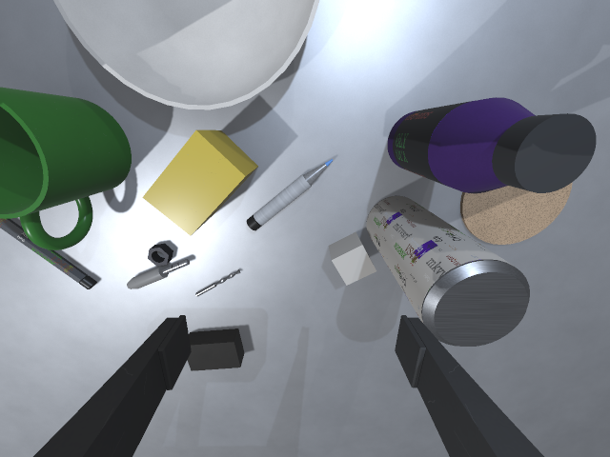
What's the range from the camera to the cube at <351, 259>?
23.0 cm
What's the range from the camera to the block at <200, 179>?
18.0 cm
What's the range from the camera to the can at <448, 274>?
12.1 cm
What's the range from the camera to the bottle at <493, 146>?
11.3 cm
